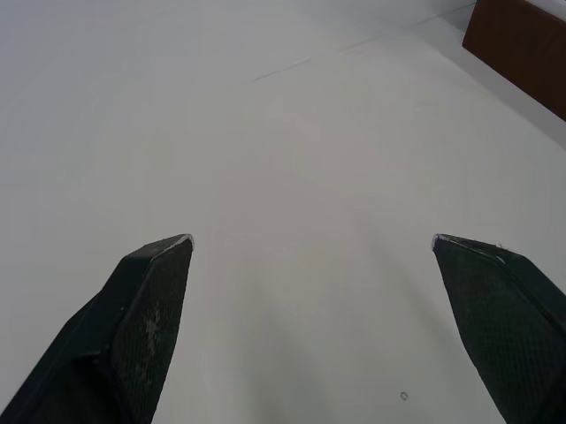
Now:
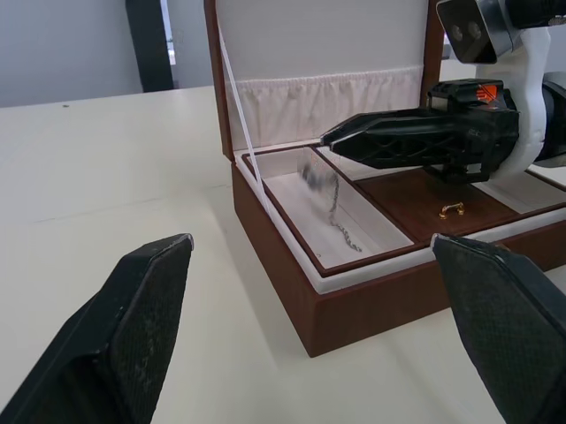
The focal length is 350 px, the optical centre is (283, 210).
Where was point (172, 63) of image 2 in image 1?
out of view
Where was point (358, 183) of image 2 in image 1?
out of view
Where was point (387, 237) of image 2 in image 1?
out of view
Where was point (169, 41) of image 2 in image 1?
out of view
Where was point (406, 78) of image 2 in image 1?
out of view
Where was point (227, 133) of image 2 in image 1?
out of view
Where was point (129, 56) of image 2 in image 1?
out of view
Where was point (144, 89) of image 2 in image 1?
out of view
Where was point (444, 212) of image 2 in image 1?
out of view
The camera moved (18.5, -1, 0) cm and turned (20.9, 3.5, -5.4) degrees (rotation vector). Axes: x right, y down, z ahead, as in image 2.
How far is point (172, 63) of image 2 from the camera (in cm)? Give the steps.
Same point in image 1: out of view, so can't triangulate
Depth by eye ~ 82.4 cm
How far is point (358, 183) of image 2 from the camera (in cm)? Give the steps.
Same point in image 1: out of view, so can't triangulate
Depth by eye ~ 25.6 cm
